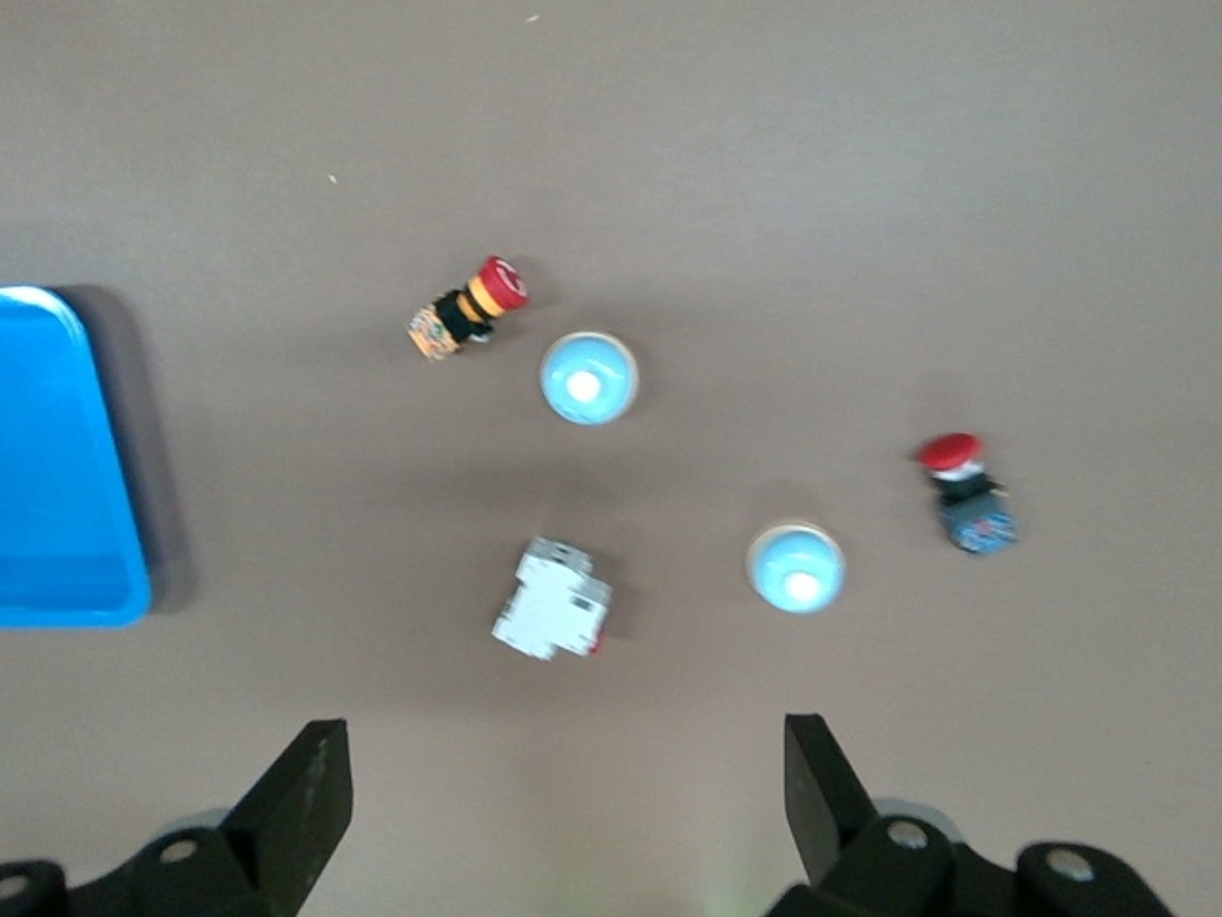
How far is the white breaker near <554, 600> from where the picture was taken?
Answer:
About 52.7 cm
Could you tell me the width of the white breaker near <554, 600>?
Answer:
About 6.5 cm
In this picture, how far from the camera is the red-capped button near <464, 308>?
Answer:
About 48.2 cm
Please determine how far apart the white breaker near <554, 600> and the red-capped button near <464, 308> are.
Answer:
About 21.1 cm
